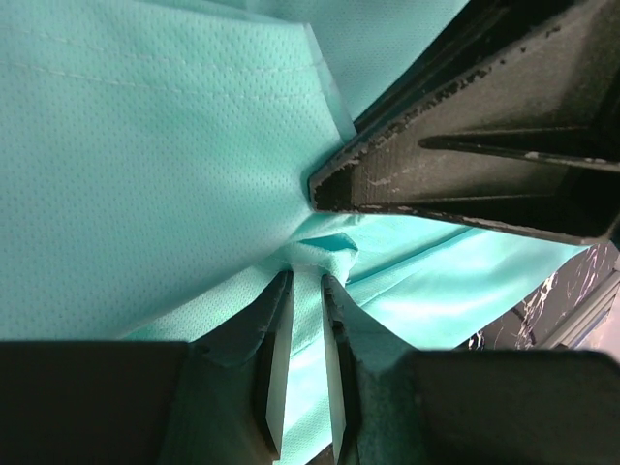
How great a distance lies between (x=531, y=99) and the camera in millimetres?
88

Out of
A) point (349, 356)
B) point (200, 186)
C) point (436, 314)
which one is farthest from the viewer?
point (436, 314)

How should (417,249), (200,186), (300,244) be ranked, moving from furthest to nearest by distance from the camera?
(417,249) → (300,244) → (200,186)

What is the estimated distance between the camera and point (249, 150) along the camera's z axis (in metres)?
0.104

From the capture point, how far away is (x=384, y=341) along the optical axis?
84 millimetres

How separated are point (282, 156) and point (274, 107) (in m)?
0.013

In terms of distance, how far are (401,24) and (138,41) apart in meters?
0.098

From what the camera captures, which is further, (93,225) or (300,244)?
(300,244)

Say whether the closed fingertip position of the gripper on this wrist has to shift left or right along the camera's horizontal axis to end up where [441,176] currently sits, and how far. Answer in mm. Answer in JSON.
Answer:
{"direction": "right", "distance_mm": 38}

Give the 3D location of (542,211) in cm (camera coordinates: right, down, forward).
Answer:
(6.6, -0.7, 10.7)

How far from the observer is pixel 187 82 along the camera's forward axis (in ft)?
0.311

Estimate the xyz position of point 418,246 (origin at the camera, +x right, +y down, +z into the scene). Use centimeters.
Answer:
(6.1, 0.6, 21.3)

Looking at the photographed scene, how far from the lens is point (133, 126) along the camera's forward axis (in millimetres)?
90

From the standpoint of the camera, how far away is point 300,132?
0.105m

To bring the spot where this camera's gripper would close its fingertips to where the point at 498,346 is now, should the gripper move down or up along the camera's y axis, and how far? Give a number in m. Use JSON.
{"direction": "down", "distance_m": 0.091}

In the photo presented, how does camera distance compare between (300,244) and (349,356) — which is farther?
(300,244)

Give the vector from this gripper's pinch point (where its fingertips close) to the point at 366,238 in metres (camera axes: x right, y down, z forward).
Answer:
(0.028, -0.018, 0.033)

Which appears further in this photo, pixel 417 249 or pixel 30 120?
pixel 417 249

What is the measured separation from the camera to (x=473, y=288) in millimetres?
265

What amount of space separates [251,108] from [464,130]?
0.183 feet

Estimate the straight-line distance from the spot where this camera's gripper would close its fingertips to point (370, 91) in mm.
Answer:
81

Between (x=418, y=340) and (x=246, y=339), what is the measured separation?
7.22 inches

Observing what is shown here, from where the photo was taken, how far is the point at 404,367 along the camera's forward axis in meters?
0.039

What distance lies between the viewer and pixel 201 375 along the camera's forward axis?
0.042 meters

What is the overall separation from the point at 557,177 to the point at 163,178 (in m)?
0.107

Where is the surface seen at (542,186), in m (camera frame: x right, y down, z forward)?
(0.066, -0.014, 0.107)

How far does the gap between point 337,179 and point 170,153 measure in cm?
4.5
